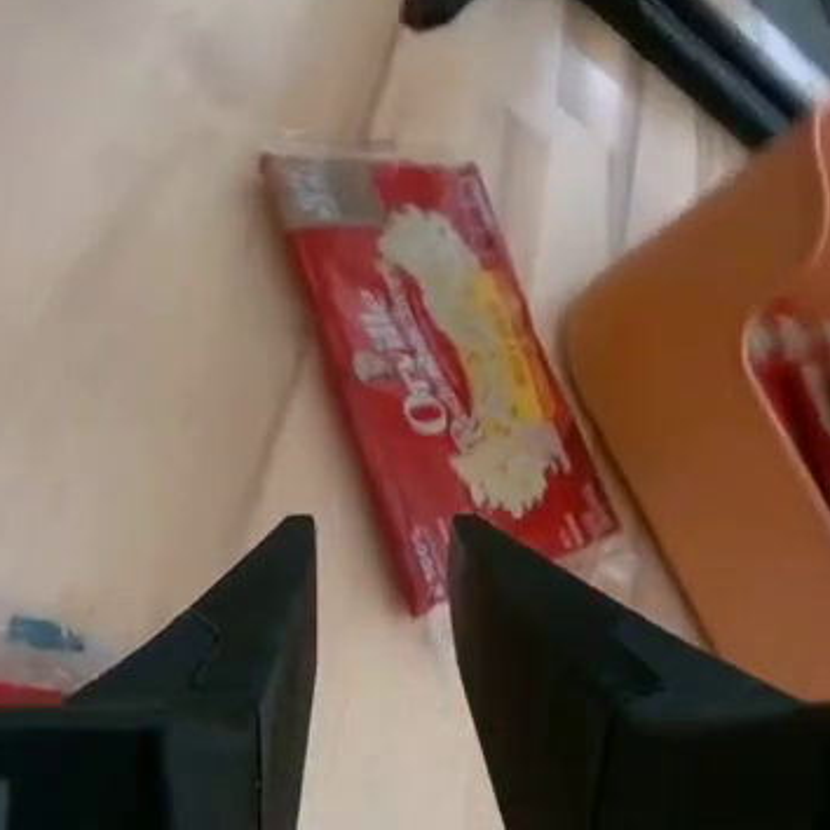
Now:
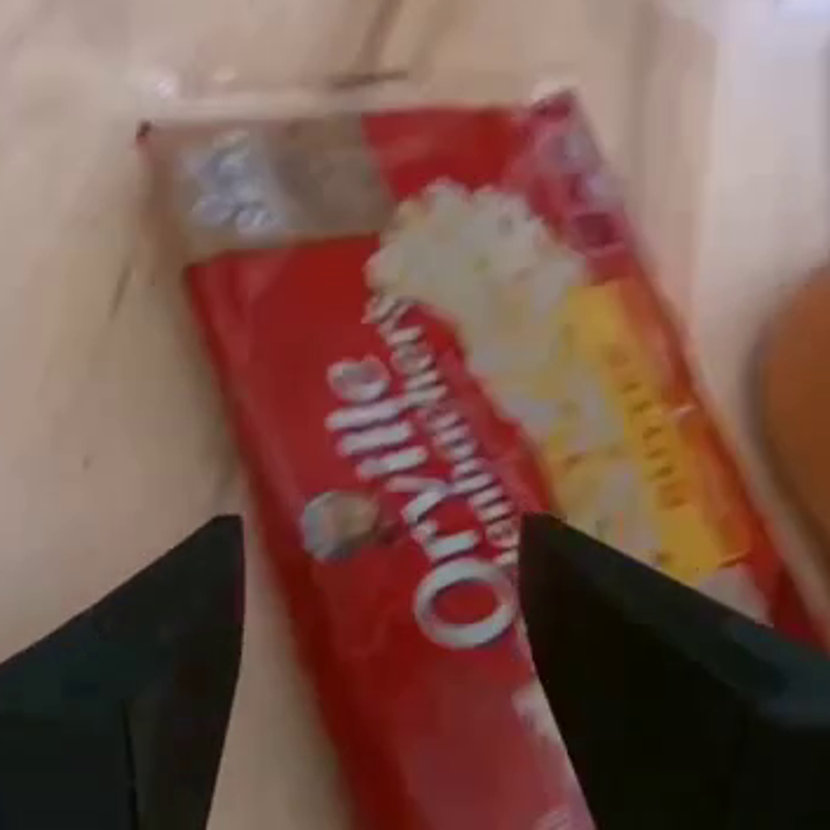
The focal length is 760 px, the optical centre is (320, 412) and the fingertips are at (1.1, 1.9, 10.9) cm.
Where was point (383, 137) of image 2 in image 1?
[380, 176]
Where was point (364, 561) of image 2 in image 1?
[380, 385]
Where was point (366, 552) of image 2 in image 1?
[381, 381]
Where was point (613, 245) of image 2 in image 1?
[493, 250]
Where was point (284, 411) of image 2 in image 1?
[339, 309]
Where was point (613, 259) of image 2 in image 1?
[493, 258]
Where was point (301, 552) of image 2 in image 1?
[349, 376]
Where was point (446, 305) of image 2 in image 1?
[412, 270]
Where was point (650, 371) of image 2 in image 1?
[510, 318]
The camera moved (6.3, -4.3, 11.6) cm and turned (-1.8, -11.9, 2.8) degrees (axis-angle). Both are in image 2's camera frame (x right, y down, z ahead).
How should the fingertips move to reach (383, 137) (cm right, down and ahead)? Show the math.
Same point in image 1: (380, 176)
Lens distortion: small
Corrected for the turn = (380, 176) rotated by (1.8, 11.9, -2.8) degrees = (532, 133)
Shift in x = 532 - 383 = 149 px
Pixels from centre = 532 - 320 = 212 px
Depth = (focal length * move right - pixels from centre * move ahead) / shift = (760 * 6.3 - 212 * 11.6) / 149 = (4788 - 2459.2) / 149 = 2328.8 / 149 = 15.6 cm
Right of the camera = (x - centre x) * depth / focal length = (383 - 320) * 15.6 / 760 = 1.3 cm
Down from the camera = (y - centre y) * depth / focal length = (137 - 412) * 15.6 / 760 = -5.6 cm
From the fingertips = (right, down, depth) - fingertips = (1.3, -5.6, 15.6) - (1.1, 1.9, 10.9) = (0.2, -7.5, 4.7) cm
Between the fingers? no
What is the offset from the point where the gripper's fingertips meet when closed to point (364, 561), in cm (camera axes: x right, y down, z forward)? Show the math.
Same point in image 1: (380, 385)
Lens distortion: small
Corrected for the turn = (380, 385) rotated by (1.8, 11.9, -2.8) degrees = (542, 352)
Shift in y = 352 - 561 = -209 px
Pixels from centre = 352 - 412 = -60 px
Depth = (focal length * move down - pixels from centre * move ahead) / shift = (760 * (-4.3) - (-60) * 11.6) / (-209) = (-3268 - (-696)) / (-209) = -2572 / (-209) = 12.3 cm
Right of the camera = (x - centre x) * depth / focal length = (364 - 320) * 12.3 / 760 = 0.7 cm
Down from the camera = (y - centre y) * depth / focal length = (561 - 412) * 12.3 / 760 = 2.4 cm
From the fingertips = (right, down, depth) - fingertips = (0.7, 2.4, 12.3) - (1.1, 1.9, 10.9) = (-0.4, 0.5, 1.4) cm
Between the fingers? maybe
